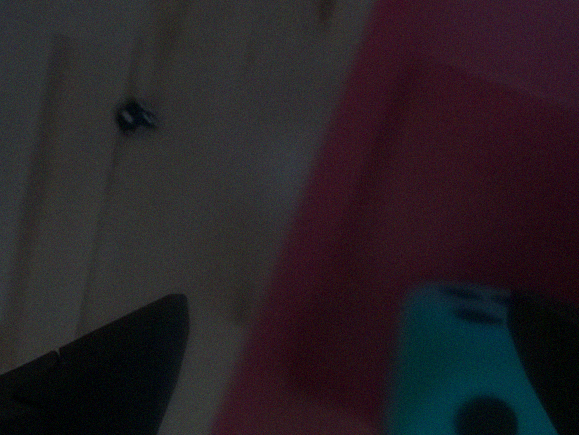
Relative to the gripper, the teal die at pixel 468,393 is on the right.
